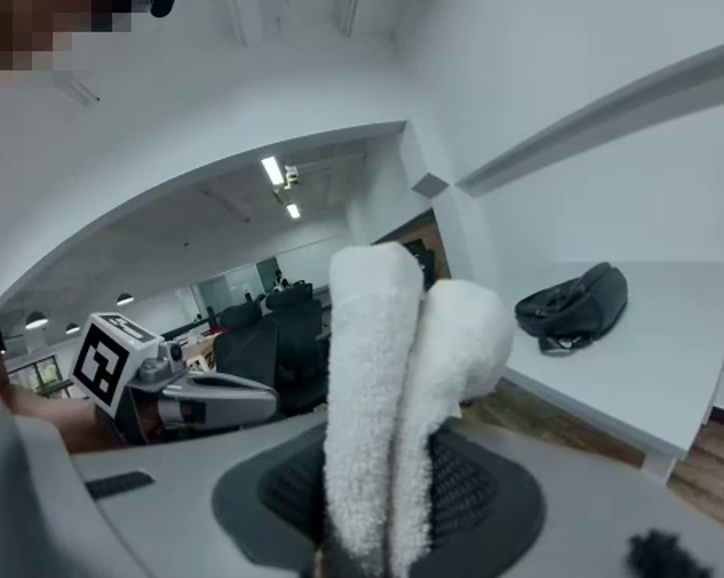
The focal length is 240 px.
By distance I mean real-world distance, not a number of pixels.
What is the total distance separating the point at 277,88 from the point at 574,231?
232.6 cm

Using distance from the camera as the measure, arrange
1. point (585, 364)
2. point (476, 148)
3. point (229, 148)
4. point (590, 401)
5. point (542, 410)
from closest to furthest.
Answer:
point (590, 401), point (585, 364), point (542, 410), point (476, 148), point (229, 148)

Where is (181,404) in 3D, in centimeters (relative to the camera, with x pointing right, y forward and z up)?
(-15.5, 17.1, -9.6)

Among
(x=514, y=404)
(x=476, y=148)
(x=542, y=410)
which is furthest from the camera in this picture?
(x=476, y=148)

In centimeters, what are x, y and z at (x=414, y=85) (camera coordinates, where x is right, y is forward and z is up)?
(41.7, 172.9, 179.4)

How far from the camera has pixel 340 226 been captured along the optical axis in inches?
248.05

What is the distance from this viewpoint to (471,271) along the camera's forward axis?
187.8 cm

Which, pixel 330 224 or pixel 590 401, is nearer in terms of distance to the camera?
pixel 590 401

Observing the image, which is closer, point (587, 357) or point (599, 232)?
point (587, 357)

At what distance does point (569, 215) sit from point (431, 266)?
5.342 feet

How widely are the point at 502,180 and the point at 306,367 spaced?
198.0 centimetres

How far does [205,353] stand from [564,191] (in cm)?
378.0

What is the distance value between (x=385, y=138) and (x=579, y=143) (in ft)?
7.99

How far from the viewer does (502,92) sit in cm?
99.5

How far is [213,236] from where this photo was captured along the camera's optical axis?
5.64m

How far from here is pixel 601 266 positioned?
0.48m

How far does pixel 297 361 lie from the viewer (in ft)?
5.80

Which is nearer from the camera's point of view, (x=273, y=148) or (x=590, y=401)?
(x=590, y=401)

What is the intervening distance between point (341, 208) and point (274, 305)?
16.164ft

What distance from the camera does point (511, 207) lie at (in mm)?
1449

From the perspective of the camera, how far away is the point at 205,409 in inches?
6.87

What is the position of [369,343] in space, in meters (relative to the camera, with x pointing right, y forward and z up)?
(0.002, 0.077, -0.018)

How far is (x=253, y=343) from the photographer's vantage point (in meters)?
1.19
